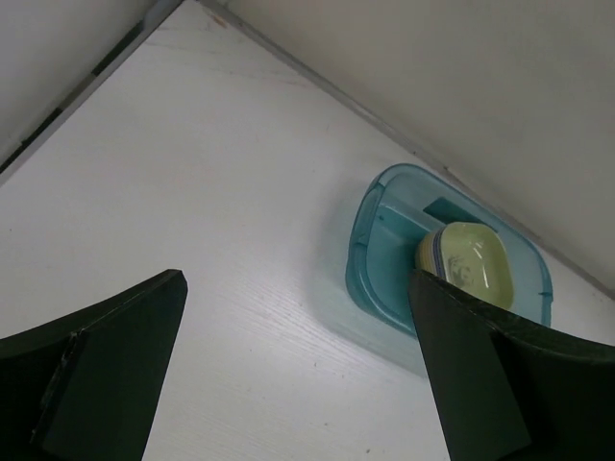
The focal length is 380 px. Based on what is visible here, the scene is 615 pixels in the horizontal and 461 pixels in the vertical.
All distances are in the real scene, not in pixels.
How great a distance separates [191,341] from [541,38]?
573 millimetres

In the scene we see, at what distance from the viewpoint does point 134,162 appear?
469 mm

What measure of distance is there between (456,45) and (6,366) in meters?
0.599

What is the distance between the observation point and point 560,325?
2.329ft

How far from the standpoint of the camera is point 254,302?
1.579 feet

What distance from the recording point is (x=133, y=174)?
464 mm

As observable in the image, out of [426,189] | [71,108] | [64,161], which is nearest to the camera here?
[64,161]

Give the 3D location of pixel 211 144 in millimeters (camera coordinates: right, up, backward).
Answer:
(-137, 127, -523)

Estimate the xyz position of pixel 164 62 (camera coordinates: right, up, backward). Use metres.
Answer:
(-0.207, 0.246, -0.530)

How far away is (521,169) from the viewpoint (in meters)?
0.663

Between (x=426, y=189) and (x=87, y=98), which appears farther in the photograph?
(x=426, y=189)

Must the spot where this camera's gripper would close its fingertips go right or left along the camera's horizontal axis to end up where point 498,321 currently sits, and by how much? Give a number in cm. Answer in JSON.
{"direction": "right", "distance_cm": 5.2}

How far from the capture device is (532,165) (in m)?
0.646

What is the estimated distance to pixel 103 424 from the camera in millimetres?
92

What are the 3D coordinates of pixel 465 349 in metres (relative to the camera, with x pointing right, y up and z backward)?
(0.041, -0.030, -0.098)

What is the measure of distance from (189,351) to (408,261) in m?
0.362

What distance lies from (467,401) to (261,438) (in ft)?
1.319

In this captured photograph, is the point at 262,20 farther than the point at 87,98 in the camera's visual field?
Yes

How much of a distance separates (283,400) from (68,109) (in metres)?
0.450

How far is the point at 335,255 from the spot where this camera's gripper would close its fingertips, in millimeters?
409

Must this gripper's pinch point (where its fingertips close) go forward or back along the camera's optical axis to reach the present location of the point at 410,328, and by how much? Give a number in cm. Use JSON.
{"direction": "forward", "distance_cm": 32.6}

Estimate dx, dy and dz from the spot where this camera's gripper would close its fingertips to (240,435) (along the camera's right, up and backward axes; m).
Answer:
(-0.074, -0.213, -0.278)

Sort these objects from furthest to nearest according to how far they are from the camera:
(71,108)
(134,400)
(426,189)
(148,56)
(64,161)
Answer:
(426,189)
(148,56)
(71,108)
(64,161)
(134,400)

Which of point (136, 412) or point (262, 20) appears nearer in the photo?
point (136, 412)

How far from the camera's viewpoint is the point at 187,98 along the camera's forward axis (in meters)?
0.529

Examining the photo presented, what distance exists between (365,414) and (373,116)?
19.27 inches

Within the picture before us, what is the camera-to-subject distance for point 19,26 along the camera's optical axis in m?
0.367
